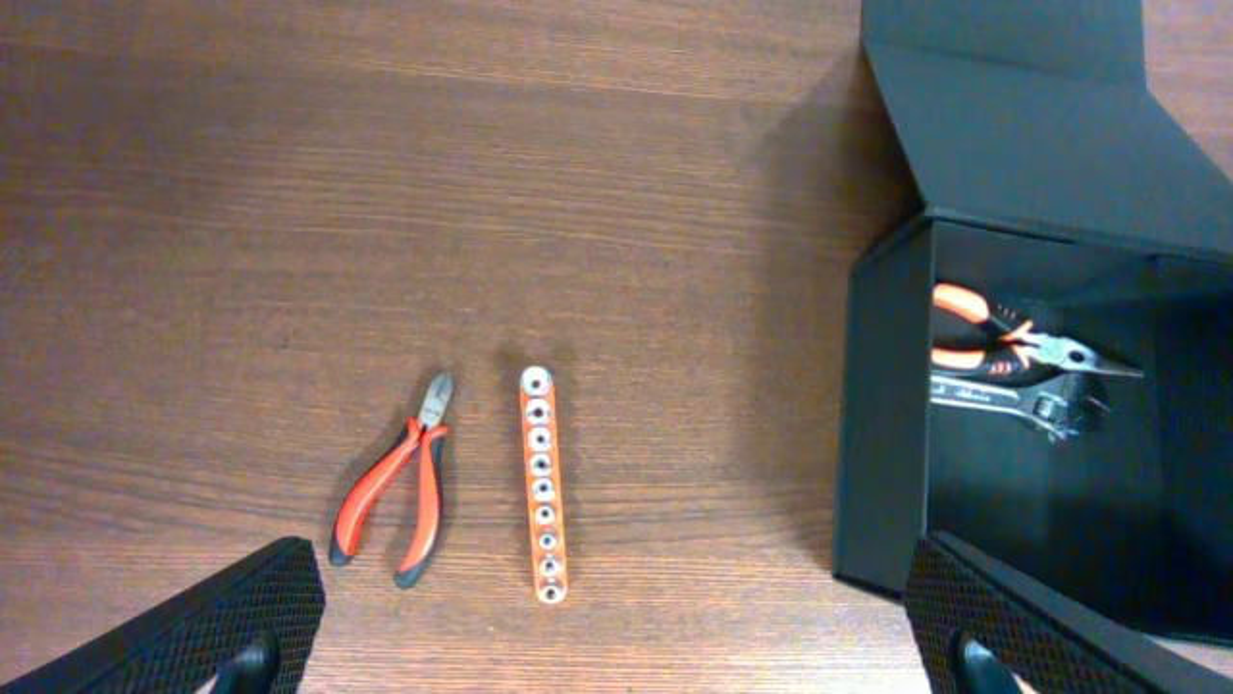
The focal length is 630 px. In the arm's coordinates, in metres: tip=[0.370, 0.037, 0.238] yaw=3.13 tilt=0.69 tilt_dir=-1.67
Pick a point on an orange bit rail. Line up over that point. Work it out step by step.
Orange bit rail: pixel (540, 486)
Where the gripper would land: (583, 517)
Offset right in the picture ≈ -0.023 m
Offset up in the picture ≈ 0.015 m
Picture right, in the arm's axes = (cos(yaw), sin(yaw)) = (cos(3.13), sin(3.13)) = (-1.000, 0.012)
Picture up, in the arm's axes = (-sin(yaw), cos(yaw)) = (-0.012, -1.000)
Move = offset right × picture right + offset up × picture up = -0.023 × (-1.000, 0.012) + 0.015 × (-0.012, -1.000) = (0.023, -0.015) m
Target = tip + move = (0.370, 0.037) + (0.023, -0.015) = (0.393, 0.022) m
Length of the move = √(0.023² + (-0.015)²) = 0.027 m
Lined up to begin with (within 0.02 m)? 0.027 ≥ 0.02, so no
